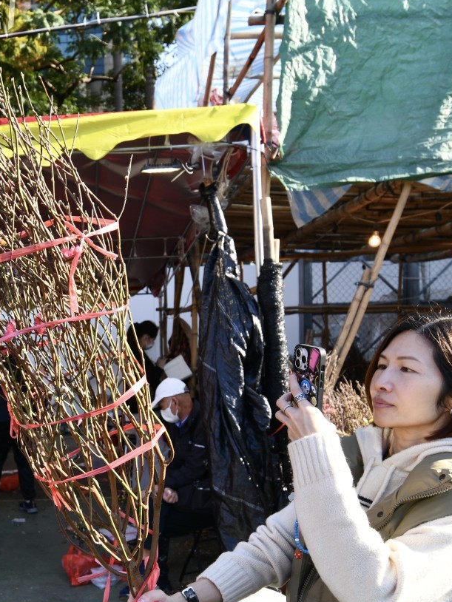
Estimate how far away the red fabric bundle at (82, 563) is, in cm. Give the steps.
Edge pixels: (88, 553), (70, 585)
True size ~ 24.7 cm
Size in the image = sqrt((88 - 70)**2 + (585 - 553)**2) = 37 px
Focal length ~ 710 px
Depth = focal length * true size / size in the image = 710 * 24.7 / 37 = 474.0 cm
